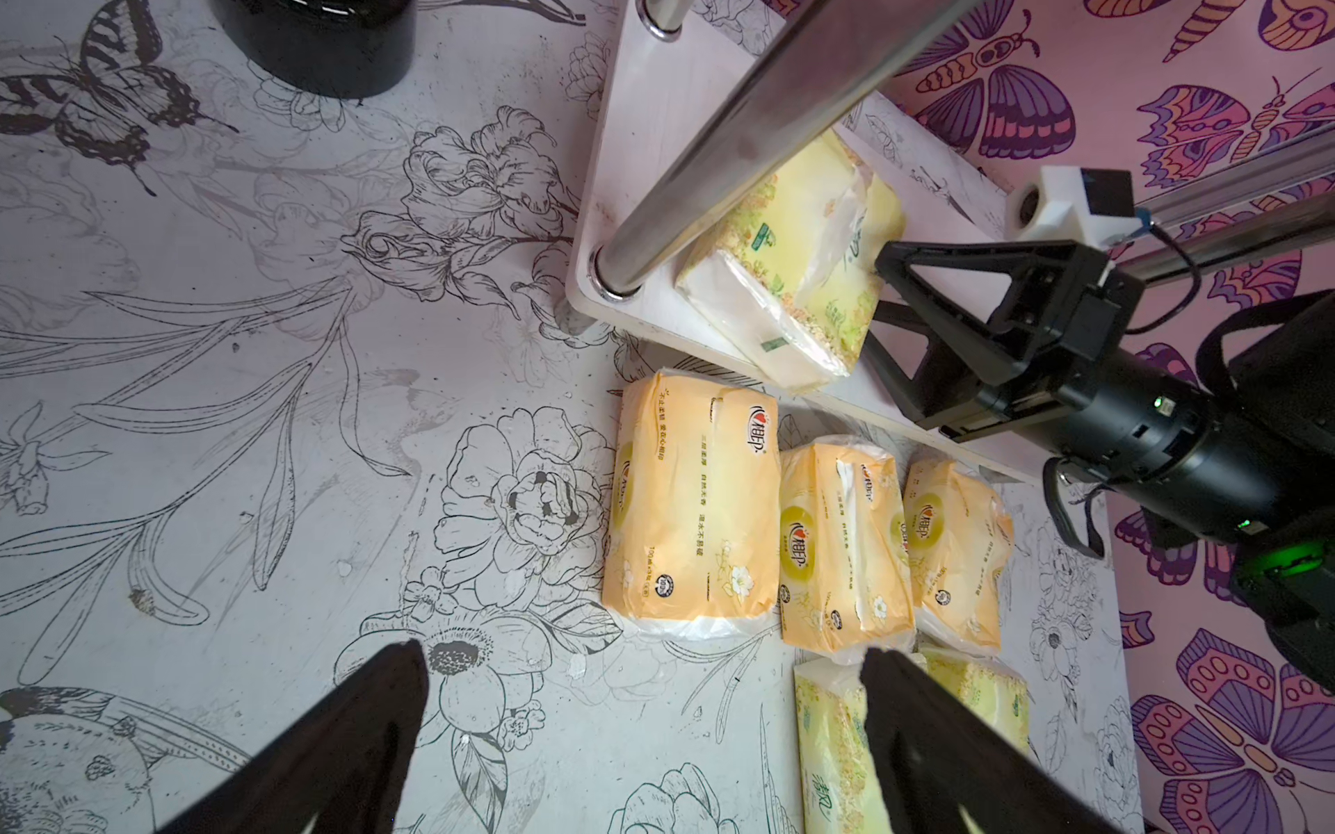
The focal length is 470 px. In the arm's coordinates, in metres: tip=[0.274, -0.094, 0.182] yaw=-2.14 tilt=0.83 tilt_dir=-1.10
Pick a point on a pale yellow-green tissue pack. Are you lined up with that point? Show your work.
Pale yellow-green tissue pack: at (781, 282)
Where the gripper would land if lowered straight down: (486, 580)
Gap right in the image: about 0.104 m
Gap up in the image: about 0.132 m
Image right, in the arm's axes = (cos(yaw), sin(yaw)) = (cos(-2.14), sin(-2.14)) = (-0.539, -0.842)
Image up, in the arm's axes = (-sin(yaw), cos(yaw)) = (0.842, -0.539)
Move = gap right * image right + gap up * image up = 0.104 * (-0.539, -0.842) + 0.132 * (0.842, -0.539) = (0.055, -0.159) m
New position = tip + move = (0.274, -0.094) + (0.055, -0.159) = (0.329, -0.253) m
Distance to move = sqrt(0.055^2 + (-0.159)^2) = 0.168 m
Lined up (within 0.02 m)? 0.168 >= 0.02, so no
